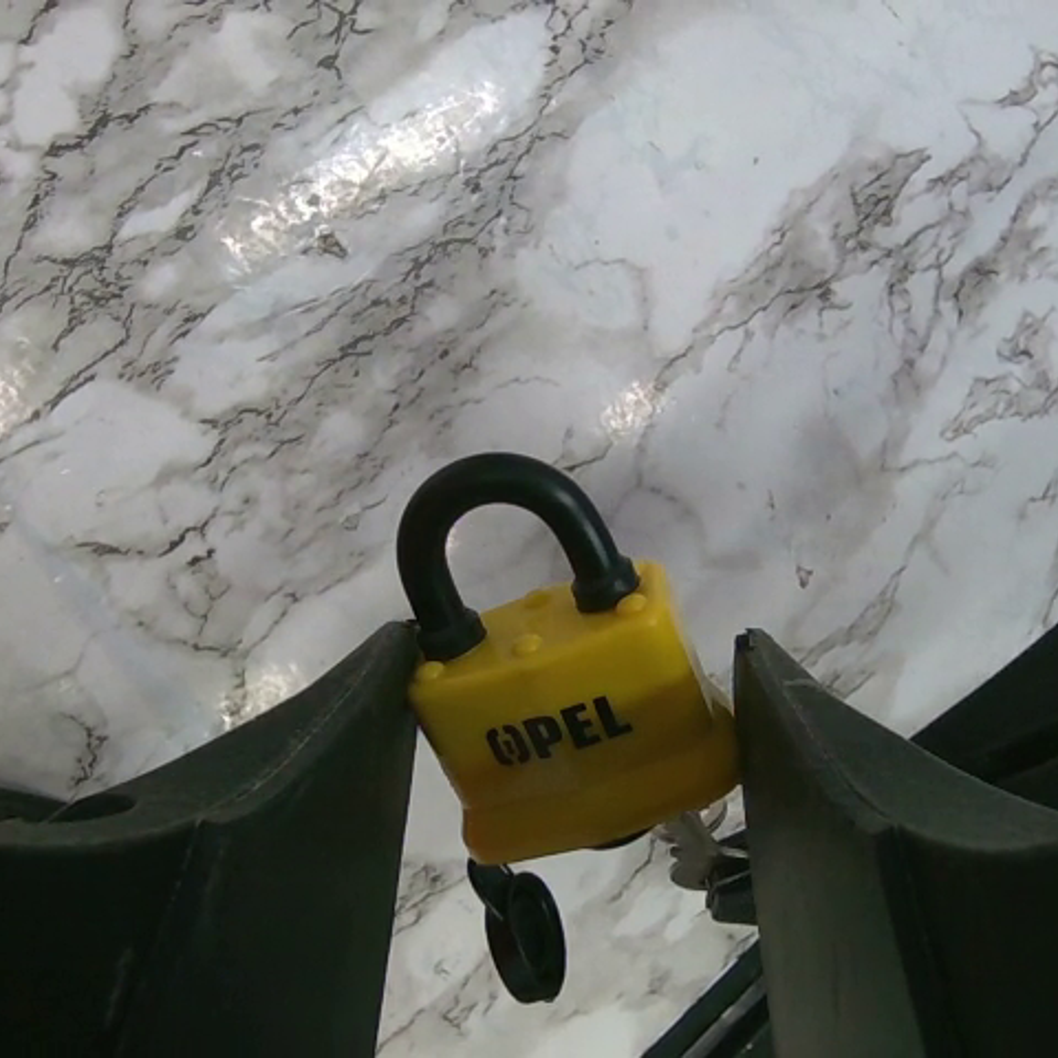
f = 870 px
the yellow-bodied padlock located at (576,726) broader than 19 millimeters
Yes.

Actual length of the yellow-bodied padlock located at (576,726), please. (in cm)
~6.4 centimeters.

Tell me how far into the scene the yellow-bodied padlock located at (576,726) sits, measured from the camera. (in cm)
~13.1 centimeters.

